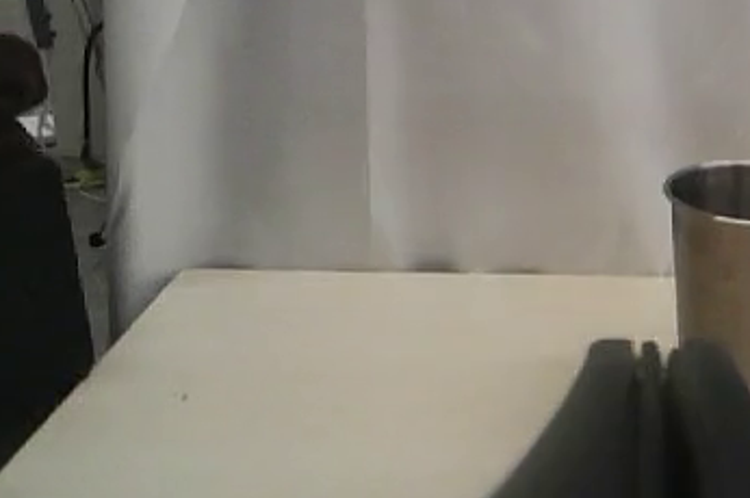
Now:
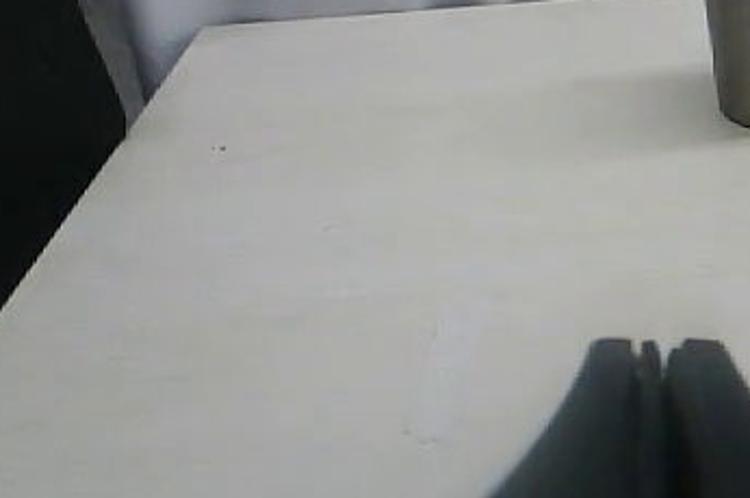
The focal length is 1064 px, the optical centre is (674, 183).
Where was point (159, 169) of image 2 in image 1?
[116, 416]
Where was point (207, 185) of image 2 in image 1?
[162, 437]
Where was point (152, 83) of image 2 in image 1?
[126, 321]
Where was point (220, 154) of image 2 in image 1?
[180, 405]
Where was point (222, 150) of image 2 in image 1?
[183, 401]
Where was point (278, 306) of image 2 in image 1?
out of view
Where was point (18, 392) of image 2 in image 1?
out of view
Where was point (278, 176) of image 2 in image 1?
[235, 434]
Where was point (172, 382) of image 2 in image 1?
out of view
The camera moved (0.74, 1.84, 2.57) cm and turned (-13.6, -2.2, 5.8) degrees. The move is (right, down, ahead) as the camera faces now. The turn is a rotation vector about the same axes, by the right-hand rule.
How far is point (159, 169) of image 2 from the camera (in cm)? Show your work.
Match in image 1: (116, 416)
Lens distortion: too large to triangulate
Depth ≈ 53.6 cm
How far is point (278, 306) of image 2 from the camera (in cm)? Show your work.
Match in image 1: out of view, so can't triangulate
Depth ≈ 43.5 cm
